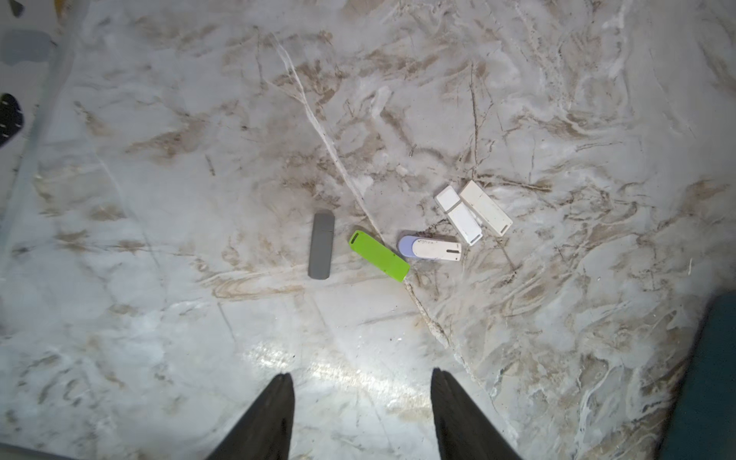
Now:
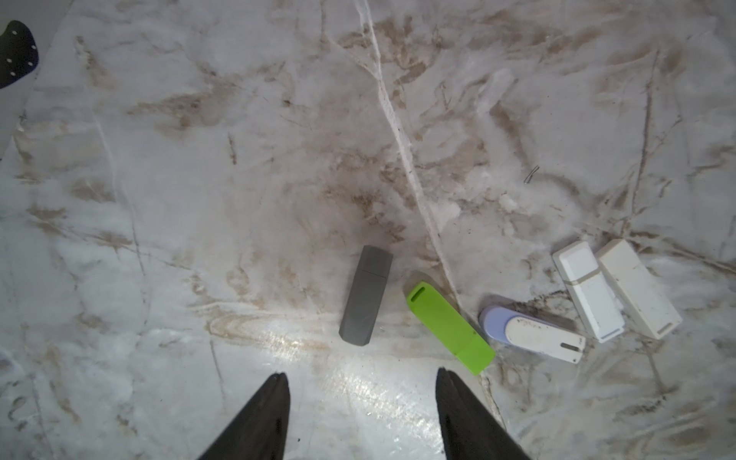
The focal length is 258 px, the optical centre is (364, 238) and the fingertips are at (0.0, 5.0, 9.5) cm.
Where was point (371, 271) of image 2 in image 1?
[322, 229]
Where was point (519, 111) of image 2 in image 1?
[398, 111]
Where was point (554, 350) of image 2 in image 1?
[443, 255]
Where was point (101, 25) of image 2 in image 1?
[93, 91]
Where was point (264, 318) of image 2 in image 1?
[254, 278]
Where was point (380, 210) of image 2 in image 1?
[321, 189]
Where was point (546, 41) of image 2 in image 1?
[406, 66]
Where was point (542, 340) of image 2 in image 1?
[435, 250]
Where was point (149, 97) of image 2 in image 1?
[140, 138]
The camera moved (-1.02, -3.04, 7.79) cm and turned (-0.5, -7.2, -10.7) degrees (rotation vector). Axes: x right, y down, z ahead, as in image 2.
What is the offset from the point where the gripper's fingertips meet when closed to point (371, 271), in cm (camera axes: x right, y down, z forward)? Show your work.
In image 1: (322, 229)
Lens distortion: small, but non-square pixels can throw off triangulation
Estimated depth ~ 14.7 cm
Right of the camera = (x - centre x) * depth / focal length = (371 - 364) * 14.7 / 258 = 0.4 cm
Down from the camera = (y - centre y) * depth / focal length = (271 - 238) * 14.7 / 258 = 1.9 cm
From the fingertips = (right, down, depth) - fingertips = (0.4, 1.9, 14.7) - (0.0, 5.0, 9.5) = (0.4, -3.1, 5.2) cm
If I closed now, would that point be between the fingertips? no
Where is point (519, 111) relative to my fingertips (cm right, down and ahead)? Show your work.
In image 1: (398, 111)
Lens distortion: small
Corrected for the turn = (398, 111) rotated by (0.5, 7.2, 10.7) degrees = (456, 116)
Shift in x = 456 - 519 = -63 px
Pixels from centre = 456 - 364 = 92 px
Depth = (focal length * move right - pixels from centre * move ahead) / shift = (258 * (-1.02) - 92 * 7.79) / (-63) = (-263.16 - 716.68) / (-63) = -979.84 / (-63) = 15.6 cm
Right of the camera ~ 9.4 cm
Down from the camera ~ -7.2 cm
From the fingertips = (right, down, depth) - fingertips = (9.4, -7.2, 15.6) - (0.0, 5.0, 9.5) = (9.4, -12.2, 6.1) cm
If I closed now, would that point be between the fingertips? no
